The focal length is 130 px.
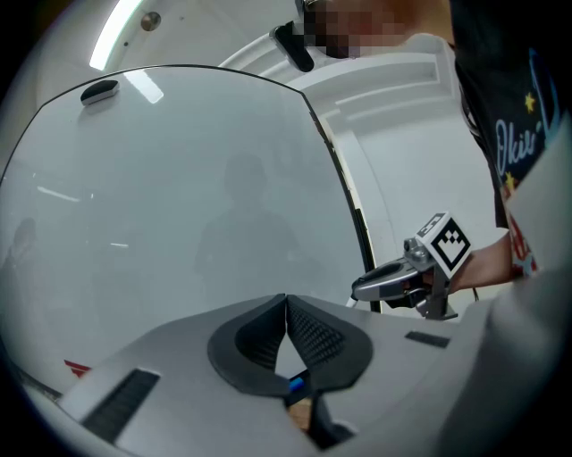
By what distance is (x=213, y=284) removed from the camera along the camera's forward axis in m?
0.169

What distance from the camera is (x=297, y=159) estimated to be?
0.305 meters

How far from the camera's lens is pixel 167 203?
0.162 meters

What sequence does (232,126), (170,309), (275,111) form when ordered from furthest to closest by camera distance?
(275,111), (232,126), (170,309)

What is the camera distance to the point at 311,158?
0.332m

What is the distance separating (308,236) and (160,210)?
25.7 cm

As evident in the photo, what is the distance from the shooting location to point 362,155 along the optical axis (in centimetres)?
60.3

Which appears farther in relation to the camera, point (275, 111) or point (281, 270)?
point (275, 111)

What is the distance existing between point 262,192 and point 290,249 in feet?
0.378

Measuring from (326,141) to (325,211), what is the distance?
0.271 metres

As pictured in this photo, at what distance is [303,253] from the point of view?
249 millimetres

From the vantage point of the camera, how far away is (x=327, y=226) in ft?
0.971

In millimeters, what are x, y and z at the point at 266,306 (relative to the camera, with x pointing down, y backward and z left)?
(55, -86, 13)

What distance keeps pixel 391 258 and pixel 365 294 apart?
51.5 cm

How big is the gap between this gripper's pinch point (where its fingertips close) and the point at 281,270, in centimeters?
11.3

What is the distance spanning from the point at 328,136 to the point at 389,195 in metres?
0.505

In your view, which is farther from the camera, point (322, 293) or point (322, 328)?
point (322, 293)

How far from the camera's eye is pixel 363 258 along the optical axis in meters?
0.334

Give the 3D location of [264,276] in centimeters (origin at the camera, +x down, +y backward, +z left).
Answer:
(7.6, -20.5, 3.3)

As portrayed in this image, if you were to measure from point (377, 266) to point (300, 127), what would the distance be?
662 millimetres

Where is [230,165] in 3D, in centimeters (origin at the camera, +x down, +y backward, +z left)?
(-11.4, -22.2, 9.9)

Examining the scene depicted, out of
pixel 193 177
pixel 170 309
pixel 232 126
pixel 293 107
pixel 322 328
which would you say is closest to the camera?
pixel 322 328

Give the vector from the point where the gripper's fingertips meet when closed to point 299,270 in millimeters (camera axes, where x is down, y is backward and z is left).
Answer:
(24, -127, -18)

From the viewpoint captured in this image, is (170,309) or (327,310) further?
(170,309)

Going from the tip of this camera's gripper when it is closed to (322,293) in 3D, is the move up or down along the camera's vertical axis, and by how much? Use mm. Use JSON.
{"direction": "down", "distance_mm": 76}

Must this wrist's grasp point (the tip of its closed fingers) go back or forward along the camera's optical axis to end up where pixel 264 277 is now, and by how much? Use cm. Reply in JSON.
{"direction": "forward", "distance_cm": 9.4}

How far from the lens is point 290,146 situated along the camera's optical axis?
30.7 centimetres
